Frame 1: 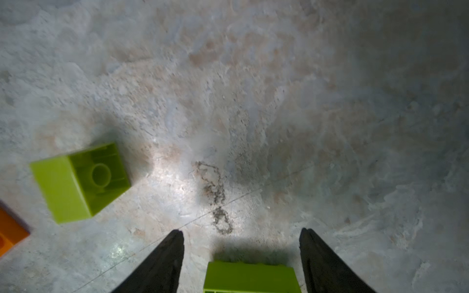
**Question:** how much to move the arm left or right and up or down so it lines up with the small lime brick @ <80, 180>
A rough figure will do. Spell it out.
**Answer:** Eight centimetres left, three centimetres up

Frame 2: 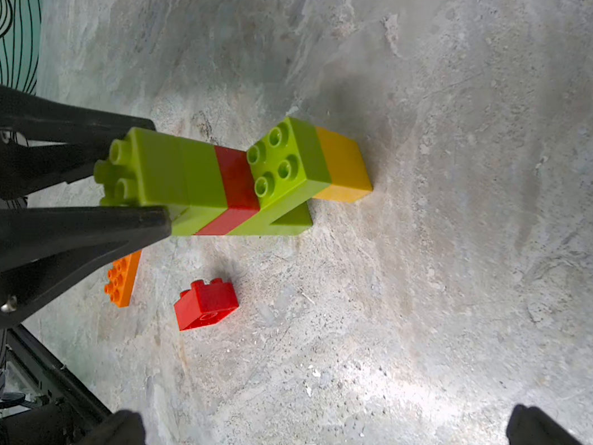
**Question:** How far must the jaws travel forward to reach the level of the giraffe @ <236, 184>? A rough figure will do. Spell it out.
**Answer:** Eleven centimetres

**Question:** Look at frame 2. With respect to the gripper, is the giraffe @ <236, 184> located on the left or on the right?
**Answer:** Left

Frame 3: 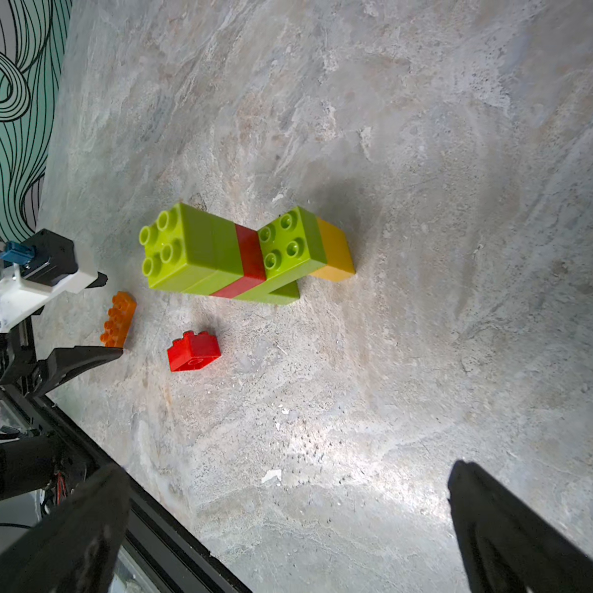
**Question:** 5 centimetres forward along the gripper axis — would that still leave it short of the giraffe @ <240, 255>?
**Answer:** Yes

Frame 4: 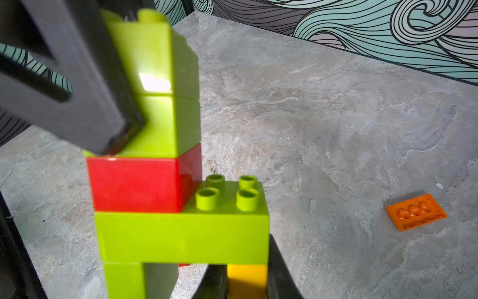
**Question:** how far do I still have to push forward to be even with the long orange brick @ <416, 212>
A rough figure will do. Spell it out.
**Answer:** Eleven centimetres

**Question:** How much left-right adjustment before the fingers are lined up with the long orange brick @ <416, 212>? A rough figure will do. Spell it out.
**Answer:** Twenty-four centimetres right

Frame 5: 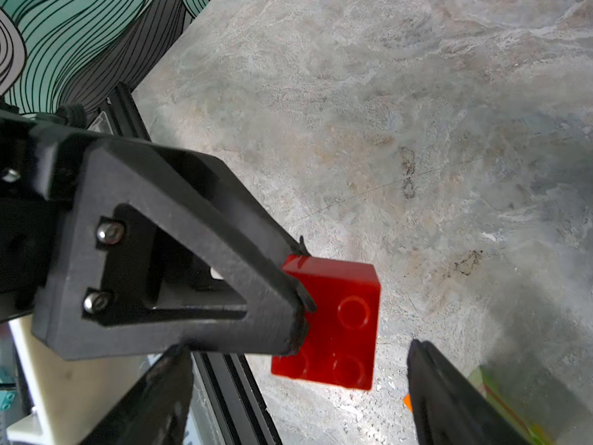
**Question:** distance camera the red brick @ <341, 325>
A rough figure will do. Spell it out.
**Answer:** Ten centimetres

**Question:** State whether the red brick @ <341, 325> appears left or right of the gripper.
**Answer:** Right

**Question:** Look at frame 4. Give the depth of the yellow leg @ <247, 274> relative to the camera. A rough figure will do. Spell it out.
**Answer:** Seven centimetres

